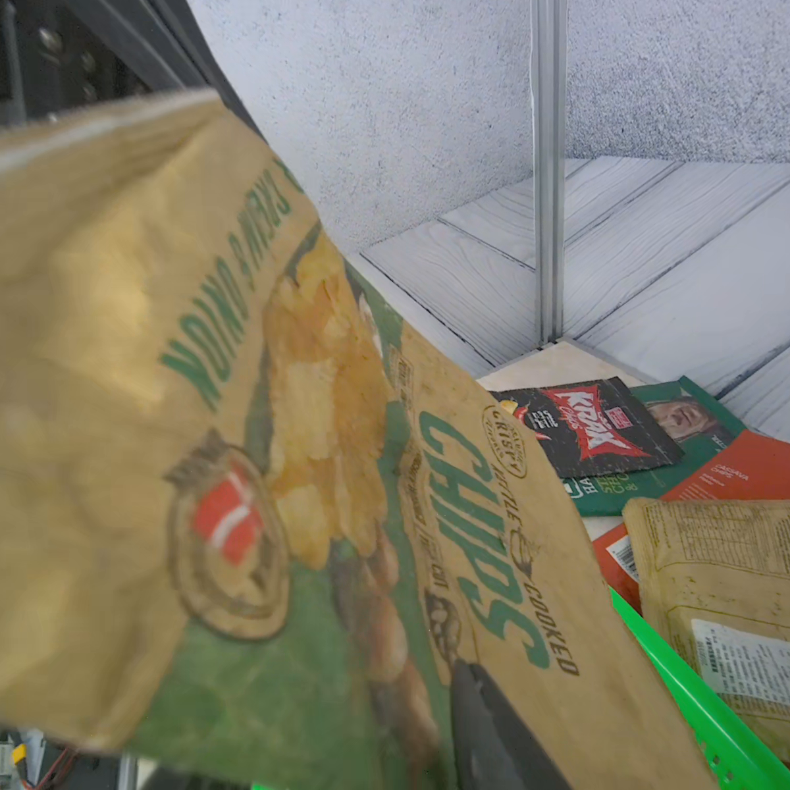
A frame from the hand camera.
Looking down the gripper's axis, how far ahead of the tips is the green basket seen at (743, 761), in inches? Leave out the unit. 2.7
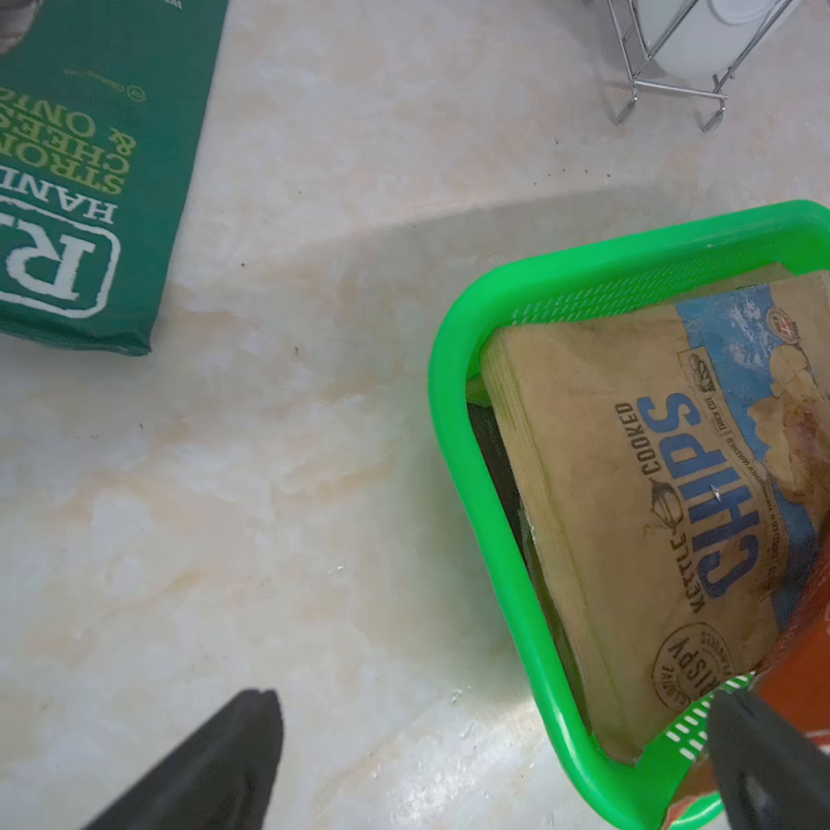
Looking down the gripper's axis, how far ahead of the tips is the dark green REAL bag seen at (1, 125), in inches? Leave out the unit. 8.1
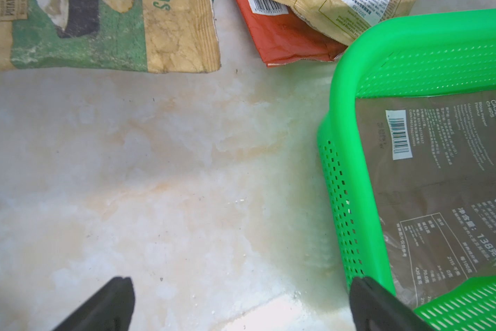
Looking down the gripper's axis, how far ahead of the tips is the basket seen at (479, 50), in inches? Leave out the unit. 5.7
